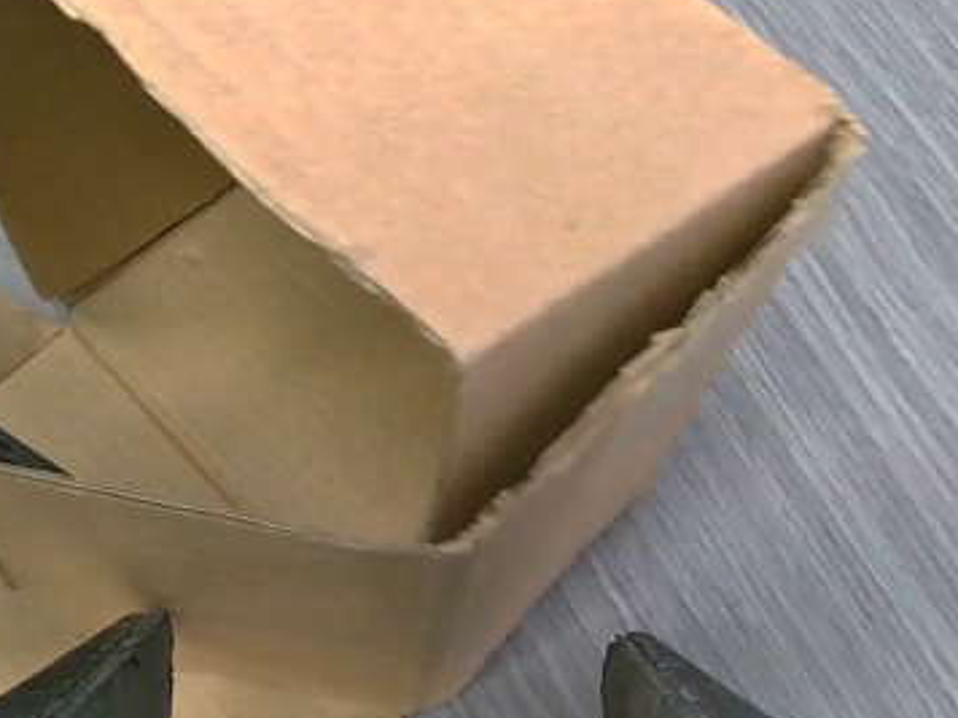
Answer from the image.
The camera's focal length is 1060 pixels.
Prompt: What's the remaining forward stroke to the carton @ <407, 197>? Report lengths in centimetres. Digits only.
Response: 0.7

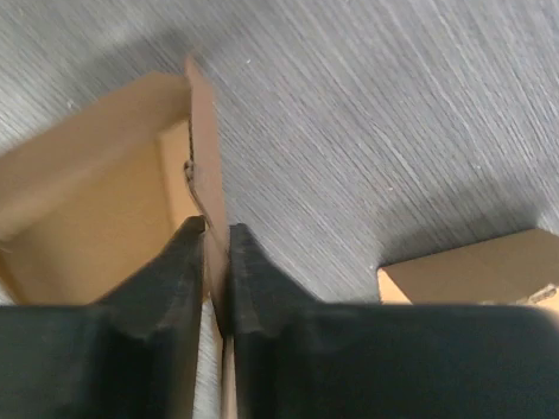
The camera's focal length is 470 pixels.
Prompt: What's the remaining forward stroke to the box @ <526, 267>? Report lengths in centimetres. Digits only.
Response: 3.2

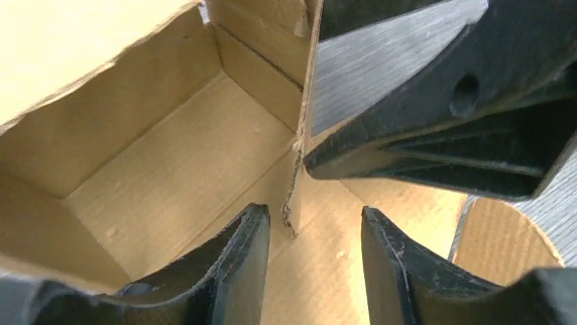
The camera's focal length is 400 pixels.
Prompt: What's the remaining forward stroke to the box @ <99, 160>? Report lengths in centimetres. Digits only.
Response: 4.2

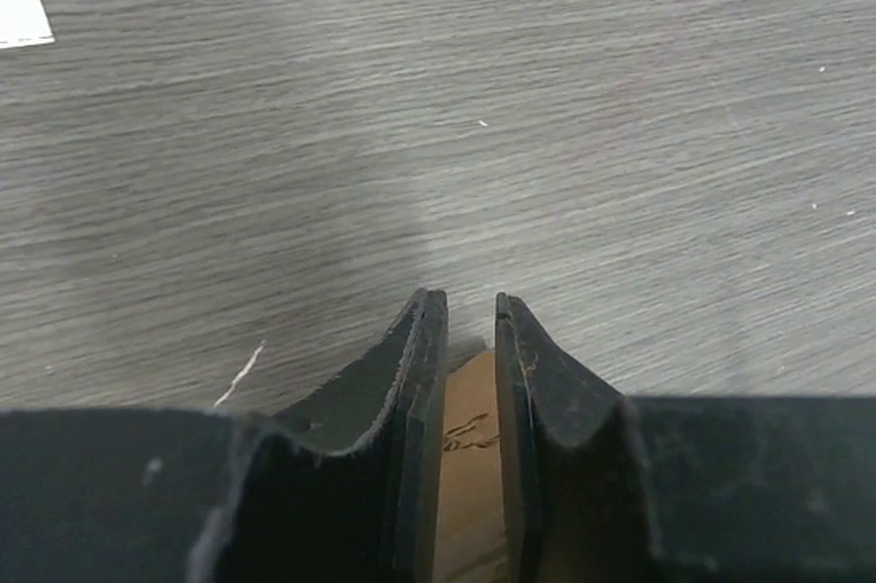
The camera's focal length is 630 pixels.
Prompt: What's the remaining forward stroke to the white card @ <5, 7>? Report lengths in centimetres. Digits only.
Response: 7.1

